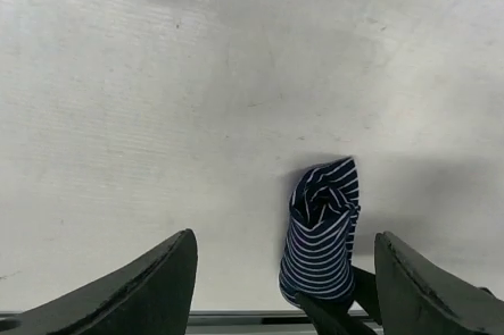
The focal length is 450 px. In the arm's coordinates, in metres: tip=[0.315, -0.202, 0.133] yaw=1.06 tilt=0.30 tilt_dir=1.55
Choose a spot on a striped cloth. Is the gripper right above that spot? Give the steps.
Striped cloth: pixel (316, 271)
Spot straight below the gripper: (237, 69)
Gap right in the image ≈ 0.034 m
Gap up in the image ≈ -0.134 m
Image right, in the arm's axes = (cos(yaw), sin(yaw)) = (cos(1.06), sin(1.06)) = (0.489, 0.872)
Image up, in the arm's axes = (-sin(yaw), cos(yaw)) = (-0.872, 0.489)
Move = gap right × image right + gap up × image up = 0.034 × (0.489, 0.872) + (-0.134) × (-0.872, 0.489) = (0.133, -0.036) m
New position = tip + move = (0.315, -0.202) + (0.133, -0.036) = (0.448, -0.238) m
Distance to move = √(0.133² + (-0.036)²) = 0.138 m
Lined up (within 0.02 m)? 0.138 ≥ 0.02, so no
